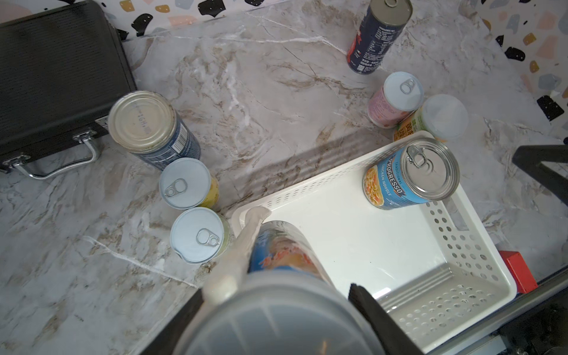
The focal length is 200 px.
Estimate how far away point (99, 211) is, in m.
0.34
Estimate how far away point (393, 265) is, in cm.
35.2
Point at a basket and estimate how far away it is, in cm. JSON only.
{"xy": [419, 253], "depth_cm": 36.1}
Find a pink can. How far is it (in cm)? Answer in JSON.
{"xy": [399, 98], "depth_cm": 35.6}
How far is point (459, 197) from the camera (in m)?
0.30
